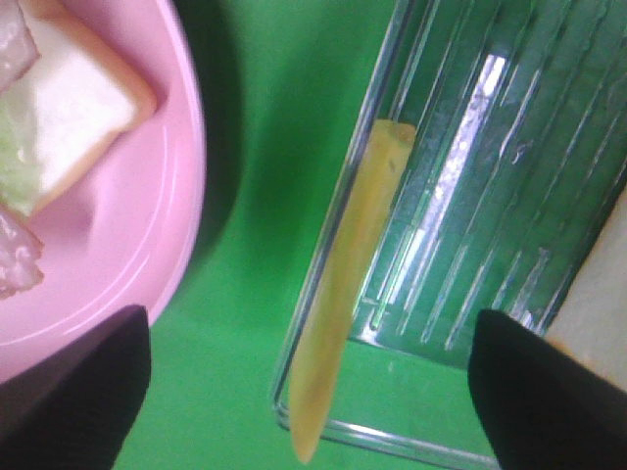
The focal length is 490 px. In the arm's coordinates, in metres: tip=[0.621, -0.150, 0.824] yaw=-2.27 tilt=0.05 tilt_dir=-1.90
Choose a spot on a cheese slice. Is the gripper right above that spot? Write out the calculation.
Cheese slice: pixel (344, 295)
Spot straight below the gripper: (314, 345)
Gap right in the image ≈ 0.006 m
Gap up in the image ≈ 0.014 m
Image right, in the arm's axes = (cos(yaw), sin(yaw)) = (cos(-2.27), sin(-2.27)) = (-0.644, -0.765)
Image up, in the arm's axes = (-sin(yaw), cos(yaw)) = (0.765, -0.644)
Move = gap right · image right + gap up · image up = 0.006 · (-0.644, -0.765) + 0.014 · (0.765, -0.644) = (0.007, -0.014) m
Goal = tip + move = (0.621, -0.150) + (0.007, -0.014) = (0.628, -0.164) m
Distance to move = √(0.007² + (-0.014)²) = 0.016 m
Lined up (within 0.02 m)? 0.016 < 0.02, so yes
